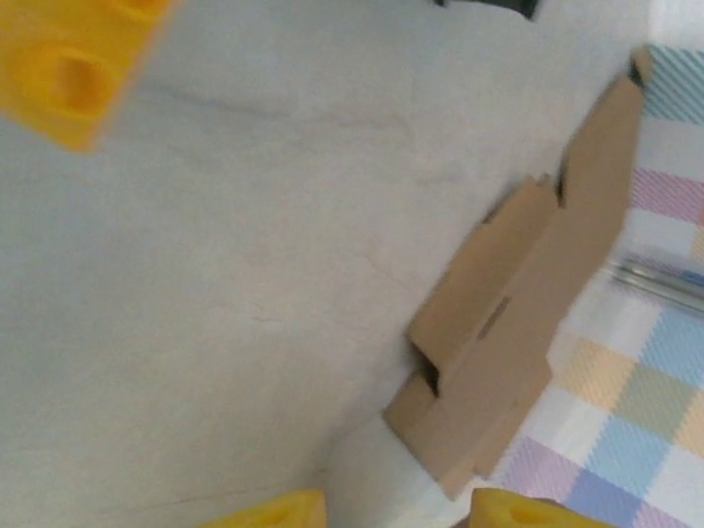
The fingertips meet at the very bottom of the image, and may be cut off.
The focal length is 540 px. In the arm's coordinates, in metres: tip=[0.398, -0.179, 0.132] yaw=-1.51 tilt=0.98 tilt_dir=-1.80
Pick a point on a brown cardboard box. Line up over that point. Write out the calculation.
Brown cardboard box: at (507, 324)
Going straight down, the gripper lands at: (53, 295)
Gap right in the picture ≈ 0.267 m
Gap up in the picture ≈ -0.189 m
Picture right, in the arm's axes = (cos(yaw), sin(yaw)) = (cos(-1.51), sin(-1.51)) = (0.061, -0.998)
Picture up, in the arm's axes = (-sin(yaw), cos(yaw)) = (0.998, 0.061)
Move = gap right * picture right + gap up * picture up = 0.267 * (0.061, -0.998) + (-0.189) * (0.998, 0.061) = (-0.172, -0.278) m
Target = tip + move = (0.398, -0.179) + (-0.172, -0.278) = (0.226, -0.457) m
Distance to move = sqrt((-0.172)^2 + (-0.278)^2) = 0.327 m
Lined up already (within 0.02 m)? 0.327 >= 0.02, so no
